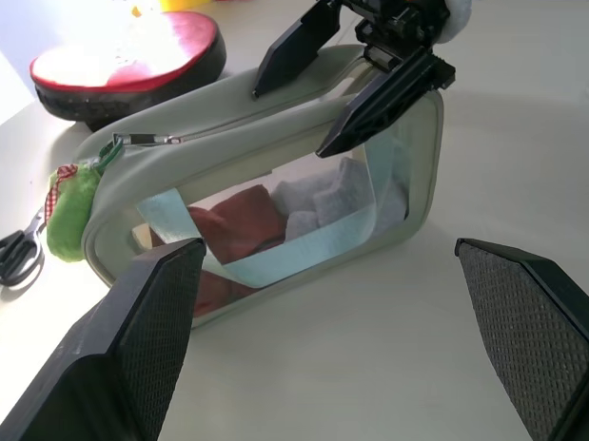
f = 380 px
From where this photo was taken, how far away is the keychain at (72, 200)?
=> The distance from the camera to the keychain at (72, 200) is 20.4cm.
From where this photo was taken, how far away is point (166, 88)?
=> The distance from the camera to point (166, 88) is 44.7cm.
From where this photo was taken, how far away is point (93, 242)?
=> The distance from the camera to point (93, 242) is 20.7cm.
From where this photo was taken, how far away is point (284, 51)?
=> The distance from the camera to point (284, 51) is 24.2cm.
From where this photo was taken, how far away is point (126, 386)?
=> The distance from the camera to point (126, 386) is 6.0cm.
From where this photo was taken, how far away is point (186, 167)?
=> The distance from the camera to point (186, 167) is 20.3cm.
